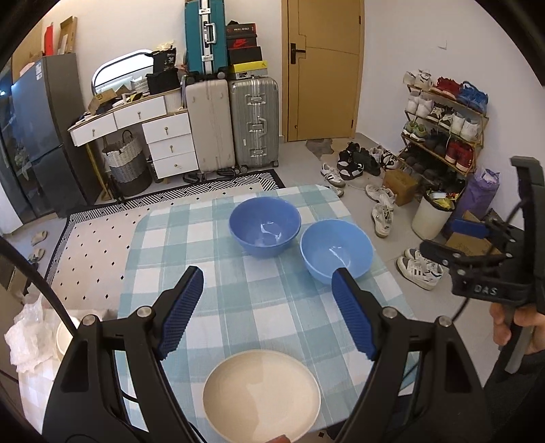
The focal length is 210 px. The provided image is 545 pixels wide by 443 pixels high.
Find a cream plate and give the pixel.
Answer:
(261,395)

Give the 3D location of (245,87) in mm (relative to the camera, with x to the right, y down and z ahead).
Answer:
(-182, -1016, 1446)

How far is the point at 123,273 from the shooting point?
1.142 m

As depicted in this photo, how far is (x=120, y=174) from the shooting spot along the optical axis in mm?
1599

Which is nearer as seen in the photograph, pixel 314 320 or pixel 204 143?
pixel 314 320

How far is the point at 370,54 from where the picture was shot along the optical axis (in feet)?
6.222

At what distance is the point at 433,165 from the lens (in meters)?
1.585

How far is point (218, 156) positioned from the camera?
1780mm

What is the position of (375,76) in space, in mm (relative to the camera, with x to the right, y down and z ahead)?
(1396, -1796, 2025)

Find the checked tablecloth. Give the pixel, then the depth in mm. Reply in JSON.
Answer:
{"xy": [238, 307], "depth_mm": 532}

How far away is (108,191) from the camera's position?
5.971ft

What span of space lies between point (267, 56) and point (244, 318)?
238.9 cm

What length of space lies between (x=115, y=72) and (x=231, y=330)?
244.7cm

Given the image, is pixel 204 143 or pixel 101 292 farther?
pixel 204 143

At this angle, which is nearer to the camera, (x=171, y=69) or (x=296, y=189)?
(x=296, y=189)

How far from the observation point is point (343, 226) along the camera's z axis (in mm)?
667

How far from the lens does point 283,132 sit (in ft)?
8.138

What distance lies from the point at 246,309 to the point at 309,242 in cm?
28.2

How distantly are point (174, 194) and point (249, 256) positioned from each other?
144.9cm
